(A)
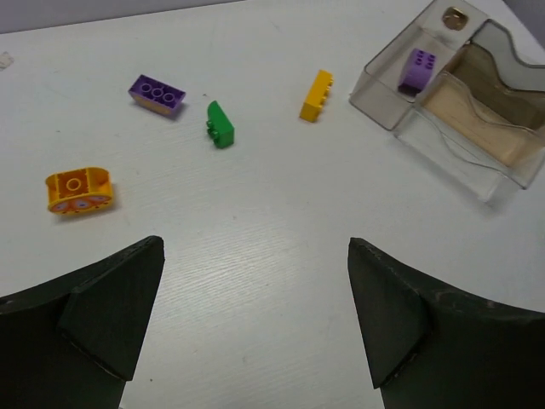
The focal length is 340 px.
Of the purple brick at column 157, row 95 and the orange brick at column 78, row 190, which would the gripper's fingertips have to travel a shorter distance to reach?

orange brick

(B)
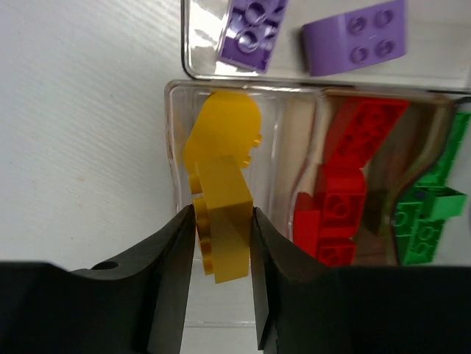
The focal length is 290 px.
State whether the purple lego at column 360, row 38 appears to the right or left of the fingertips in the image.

right

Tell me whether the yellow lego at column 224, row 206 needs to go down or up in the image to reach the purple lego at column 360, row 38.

up

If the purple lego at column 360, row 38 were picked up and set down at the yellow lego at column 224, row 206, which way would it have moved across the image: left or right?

left

